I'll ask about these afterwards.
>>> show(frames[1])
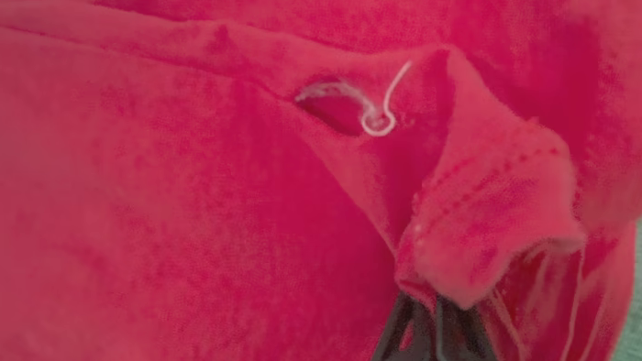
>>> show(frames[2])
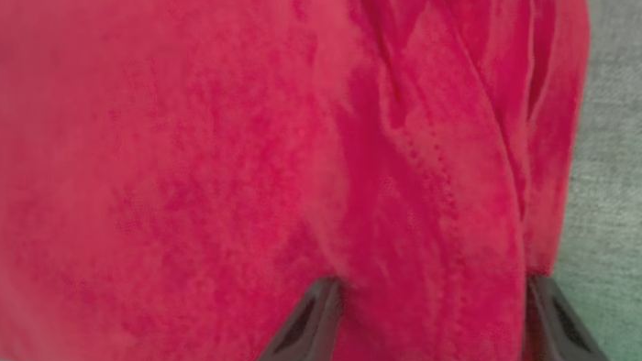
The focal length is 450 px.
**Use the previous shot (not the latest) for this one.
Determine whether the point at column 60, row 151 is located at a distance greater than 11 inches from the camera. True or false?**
False

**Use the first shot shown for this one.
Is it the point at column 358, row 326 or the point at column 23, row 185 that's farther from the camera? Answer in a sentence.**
The point at column 23, row 185, it's more distant.

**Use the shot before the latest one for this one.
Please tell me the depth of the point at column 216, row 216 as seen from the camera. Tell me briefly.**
Estimated at 4.7 inches.

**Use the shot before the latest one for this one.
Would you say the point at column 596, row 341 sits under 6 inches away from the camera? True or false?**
True

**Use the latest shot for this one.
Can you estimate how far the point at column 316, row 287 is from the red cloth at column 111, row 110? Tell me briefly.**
Looks like 2.8 inches.

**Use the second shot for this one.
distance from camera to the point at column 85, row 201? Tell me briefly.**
Around 5.0 inches.

